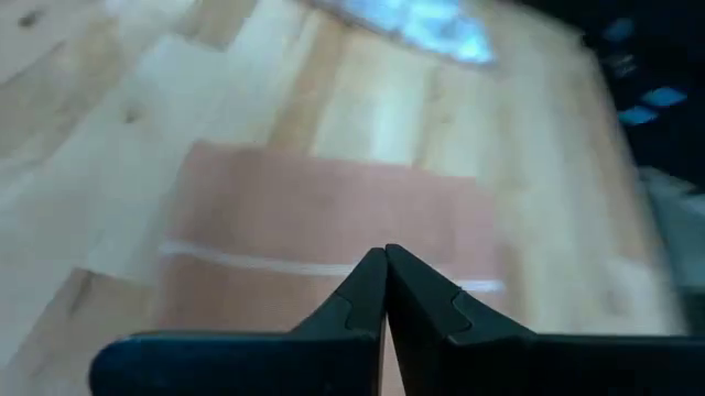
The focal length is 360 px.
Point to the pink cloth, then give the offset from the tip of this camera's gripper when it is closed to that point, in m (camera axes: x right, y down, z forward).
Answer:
[329,220], offset (-0.026, -0.007, 0.120)

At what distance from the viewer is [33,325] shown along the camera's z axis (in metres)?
0.156

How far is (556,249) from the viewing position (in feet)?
0.924

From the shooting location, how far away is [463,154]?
0.996 ft

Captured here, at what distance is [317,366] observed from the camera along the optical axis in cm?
3.4

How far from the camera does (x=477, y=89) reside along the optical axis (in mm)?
363

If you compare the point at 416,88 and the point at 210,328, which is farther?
the point at 416,88

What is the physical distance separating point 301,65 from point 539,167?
23.3 centimetres

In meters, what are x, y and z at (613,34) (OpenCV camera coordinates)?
(0.391, -0.253, 0.535)

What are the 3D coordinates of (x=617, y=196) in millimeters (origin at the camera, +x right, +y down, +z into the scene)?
(257, -5, 346)

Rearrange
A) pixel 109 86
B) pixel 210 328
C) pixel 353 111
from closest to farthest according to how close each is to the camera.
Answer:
1. pixel 210 328
2. pixel 109 86
3. pixel 353 111

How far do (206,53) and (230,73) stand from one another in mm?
25

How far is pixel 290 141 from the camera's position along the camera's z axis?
0.825 feet

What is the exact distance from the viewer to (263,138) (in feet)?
0.807

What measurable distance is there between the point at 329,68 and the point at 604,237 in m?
0.280

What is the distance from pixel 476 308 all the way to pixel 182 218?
0.180m

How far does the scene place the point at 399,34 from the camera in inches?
14.57
